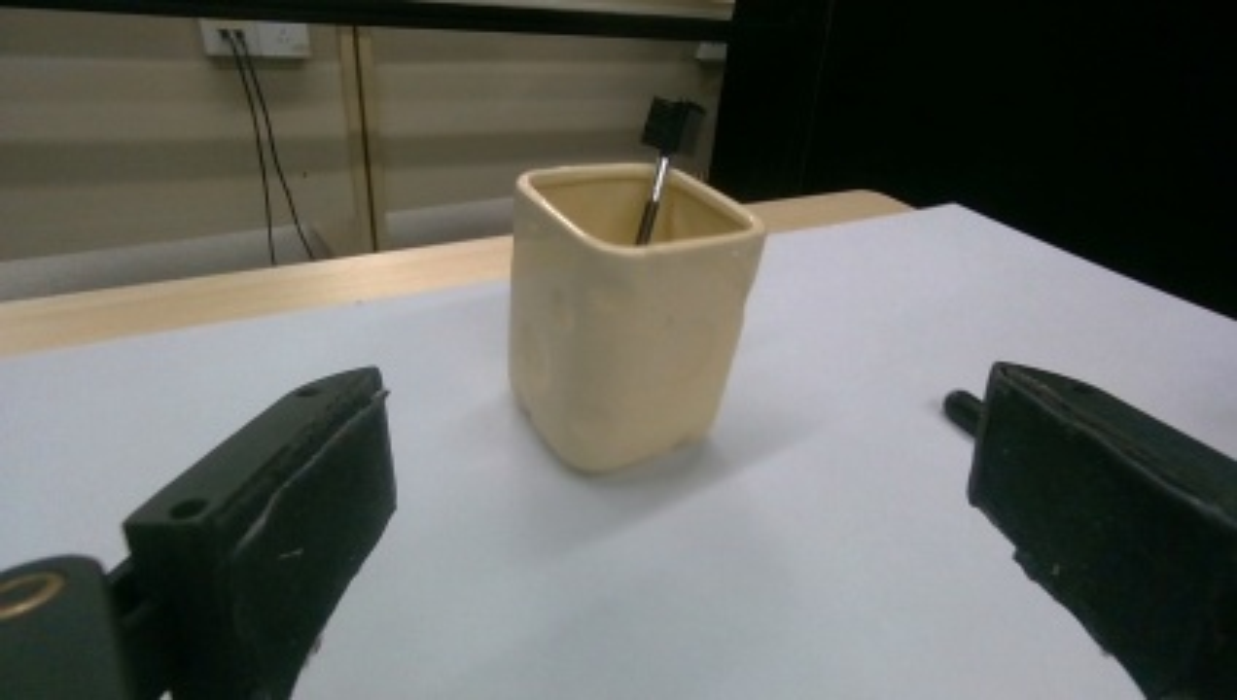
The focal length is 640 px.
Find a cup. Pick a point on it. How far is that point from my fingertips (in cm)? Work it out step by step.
Where the fingertips would meet: pixel (673, 391), depth: about 11.4 cm
Cup: pixel (634, 336), depth: about 22.8 cm
Forward = object depth - fingertip depth = 22.8 - 11.4 = 11.4 cm
Right of the fingertips: about -0.4 cm
Down from the fingertips: about -1.2 cm
Total distance = sqrt(forward^2 + right^2 + down^2) = sqrt(11.4^2 + (-0.4)^2 + (-1.2)^2) = 11.5 cm
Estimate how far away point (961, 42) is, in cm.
109.5
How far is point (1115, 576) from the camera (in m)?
0.07
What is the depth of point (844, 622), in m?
0.23
